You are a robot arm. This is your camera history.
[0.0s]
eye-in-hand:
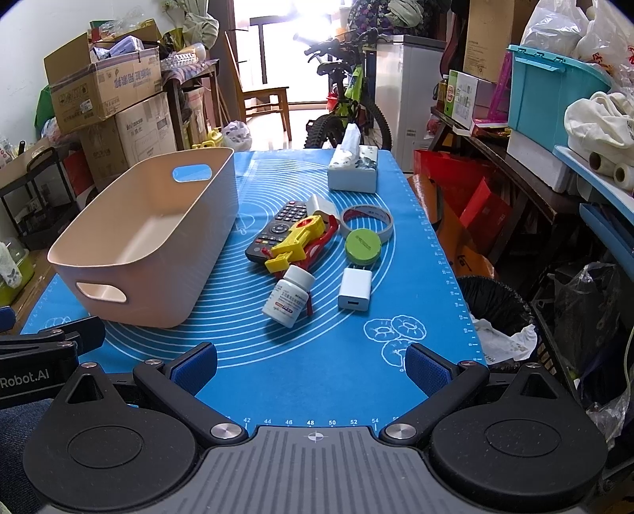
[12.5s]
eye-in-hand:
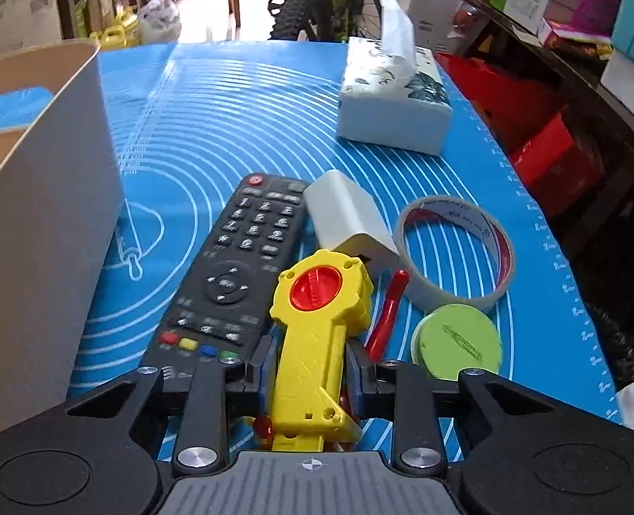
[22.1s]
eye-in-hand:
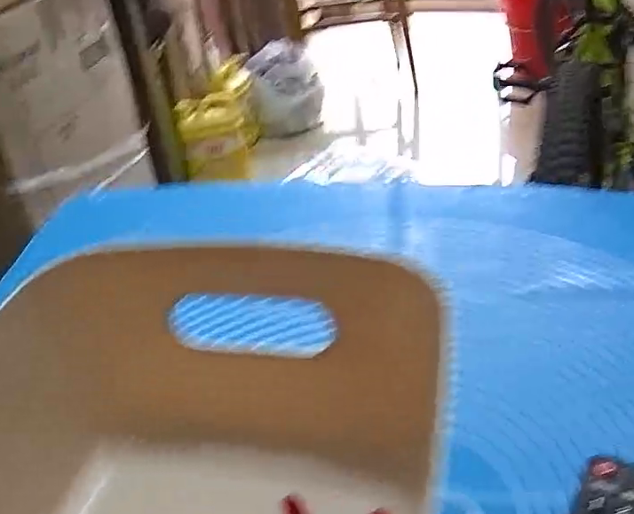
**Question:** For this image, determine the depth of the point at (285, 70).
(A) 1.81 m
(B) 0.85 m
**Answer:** (A) 1.81 m

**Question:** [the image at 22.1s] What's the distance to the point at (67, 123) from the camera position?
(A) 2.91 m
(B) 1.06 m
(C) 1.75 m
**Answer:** (B) 1.06 m

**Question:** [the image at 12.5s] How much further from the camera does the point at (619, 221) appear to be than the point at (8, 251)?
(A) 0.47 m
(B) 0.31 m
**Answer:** (A) 0.47 m

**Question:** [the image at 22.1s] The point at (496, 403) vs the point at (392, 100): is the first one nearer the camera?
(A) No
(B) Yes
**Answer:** (B) Yes

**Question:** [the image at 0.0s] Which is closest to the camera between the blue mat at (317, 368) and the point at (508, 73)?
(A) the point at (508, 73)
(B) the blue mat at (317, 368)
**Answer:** (B) the blue mat at (317, 368)

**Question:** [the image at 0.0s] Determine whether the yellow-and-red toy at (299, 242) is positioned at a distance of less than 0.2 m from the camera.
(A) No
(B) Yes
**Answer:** (A) No

